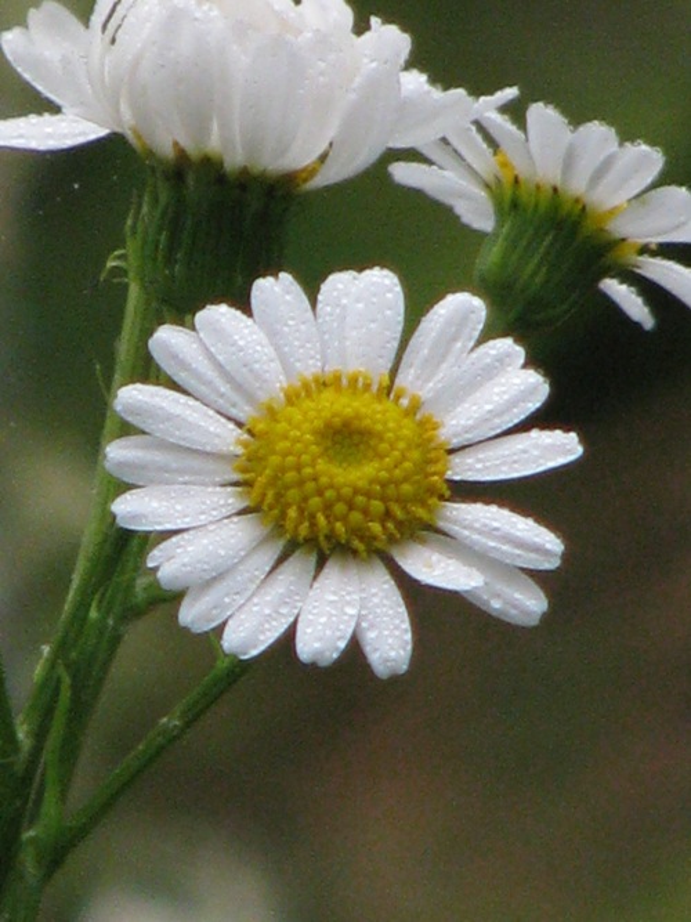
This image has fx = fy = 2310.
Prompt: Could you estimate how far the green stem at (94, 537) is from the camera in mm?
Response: ~114 millimeters.

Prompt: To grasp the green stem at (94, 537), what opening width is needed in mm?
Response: ~2 millimeters.

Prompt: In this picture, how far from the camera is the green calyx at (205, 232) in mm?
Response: ~112 millimeters.

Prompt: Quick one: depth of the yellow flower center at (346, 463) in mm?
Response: ~113 millimeters.

